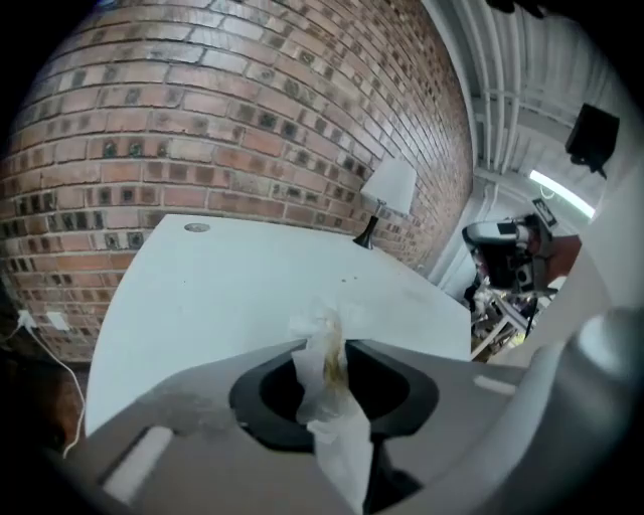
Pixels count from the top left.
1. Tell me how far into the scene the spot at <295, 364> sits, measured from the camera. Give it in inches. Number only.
3.1
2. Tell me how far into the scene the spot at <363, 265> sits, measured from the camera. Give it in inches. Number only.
17.2
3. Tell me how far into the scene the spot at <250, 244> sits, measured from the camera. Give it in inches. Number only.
11.8
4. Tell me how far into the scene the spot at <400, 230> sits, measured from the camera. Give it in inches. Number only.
41.9
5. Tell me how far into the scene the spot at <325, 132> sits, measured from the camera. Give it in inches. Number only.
16.1
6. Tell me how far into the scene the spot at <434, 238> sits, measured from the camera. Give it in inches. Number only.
71.5
